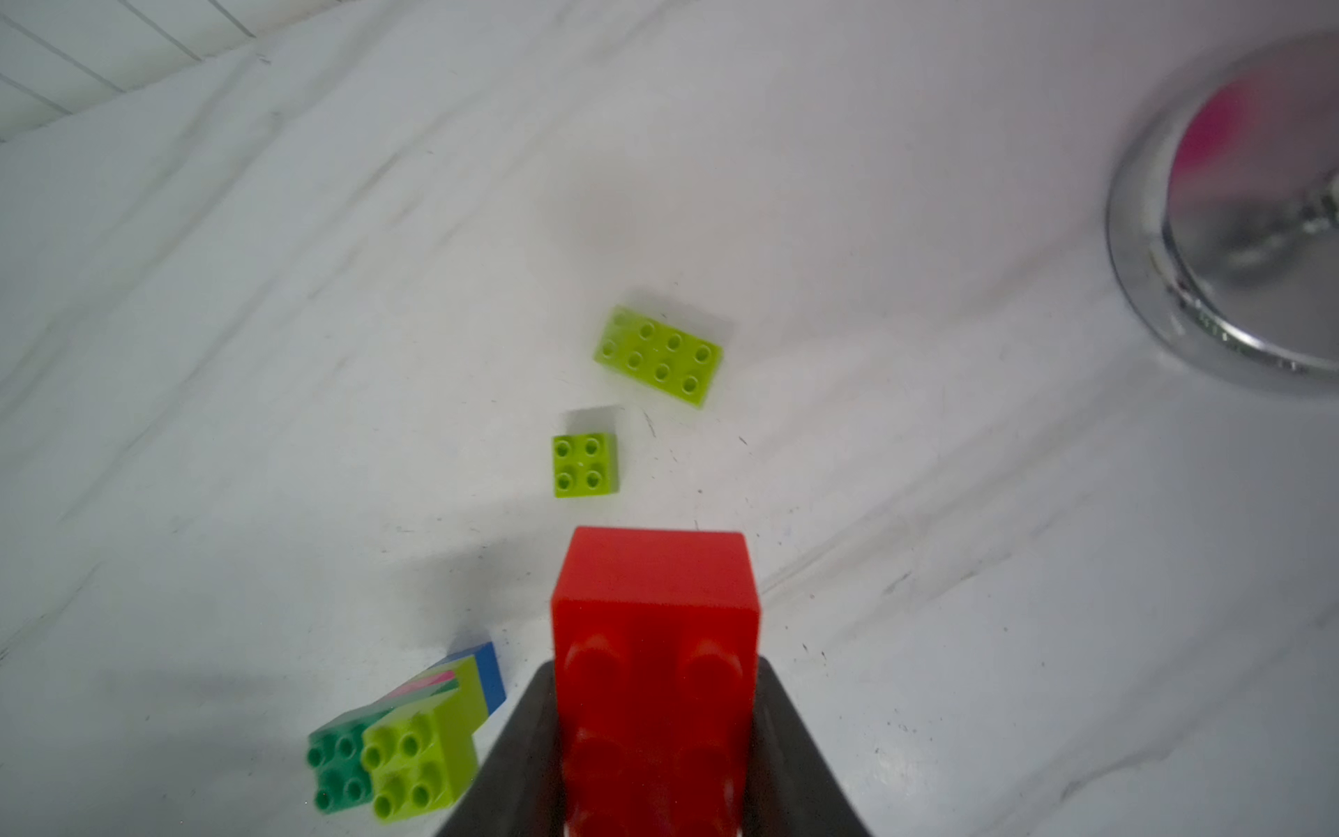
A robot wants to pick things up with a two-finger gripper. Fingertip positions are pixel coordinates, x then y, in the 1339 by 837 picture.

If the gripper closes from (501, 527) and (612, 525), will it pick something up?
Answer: No

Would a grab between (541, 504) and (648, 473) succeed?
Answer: Yes

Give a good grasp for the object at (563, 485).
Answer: [[545, 469], [637, 462]]

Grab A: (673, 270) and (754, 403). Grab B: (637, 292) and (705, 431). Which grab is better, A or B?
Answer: B

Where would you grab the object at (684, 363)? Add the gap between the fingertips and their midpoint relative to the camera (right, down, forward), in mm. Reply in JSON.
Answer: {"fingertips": [[642, 407], [680, 314]], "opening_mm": 54, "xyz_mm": [5, -30, 265]}

